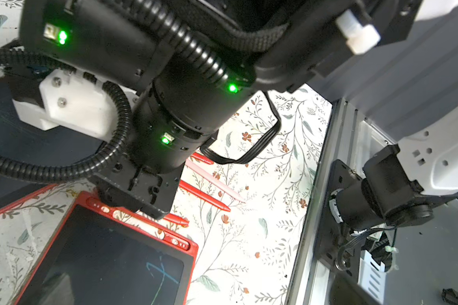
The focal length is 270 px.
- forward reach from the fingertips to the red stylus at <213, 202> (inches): 8.2
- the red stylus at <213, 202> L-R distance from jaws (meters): right by 0.019
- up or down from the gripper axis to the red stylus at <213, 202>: down
